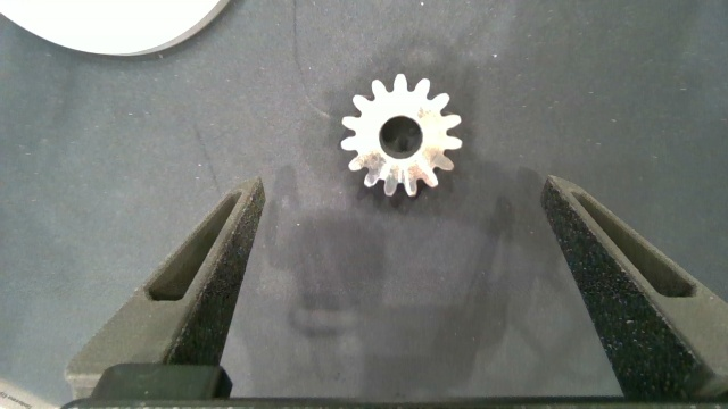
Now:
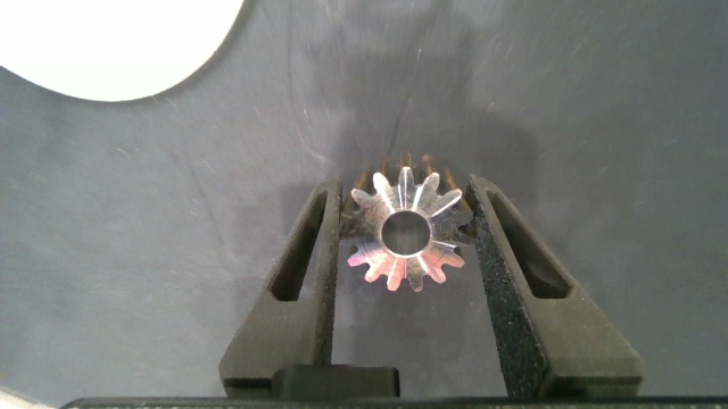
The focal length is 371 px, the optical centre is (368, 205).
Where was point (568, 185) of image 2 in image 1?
[578, 137]
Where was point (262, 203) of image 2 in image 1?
[266, 166]
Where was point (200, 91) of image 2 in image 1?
[208, 50]
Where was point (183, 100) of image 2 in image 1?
[191, 60]
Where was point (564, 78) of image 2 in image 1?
[568, 24]
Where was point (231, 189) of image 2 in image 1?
[236, 151]
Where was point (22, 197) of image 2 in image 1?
[31, 165]
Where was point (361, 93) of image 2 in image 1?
[365, 47]
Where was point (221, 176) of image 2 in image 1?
[226, 138]
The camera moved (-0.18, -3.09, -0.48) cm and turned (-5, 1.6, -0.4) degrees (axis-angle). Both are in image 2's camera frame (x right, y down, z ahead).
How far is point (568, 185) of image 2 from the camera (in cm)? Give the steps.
Match in image 1: (578, 137)
Lens distortion: small
Without the rotation = (578, 137) rotated by (5, -1.6, 0.4) degrees = (569, 106)
Disparity in y = 106 - 185 = -79 px
Pixels from centre = 106 - 205 = -99 px
Depth = (focal length * move down - pixels from centre * move ahead) / disparity = (371 * (-3.09) - (-99) * (-0.48)) / (-79) = (-1146.39 - 47.52) / (-79) = -1193.91 / (-79) = 15.1 cm
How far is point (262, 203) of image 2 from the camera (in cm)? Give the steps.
Match in image 1: (266, 166)
Lens distortion: small
Without the rotation = (266, 166) rotated by (5, -1.6, 0.4) degrees = (254, 132)
Disparity in y = 132 - 203 = -71 px
Pixels from centre = 132 - 205 = -73 px
Depth = (focal length * move down - pixels from centre * move ahead) / disparity = (371 * (-3.09) - (-73) * (-0.48)) / (-71) = (-1146.39 - 35.04) / (-71) = -1181.43 / (-71) = 16.6 cm
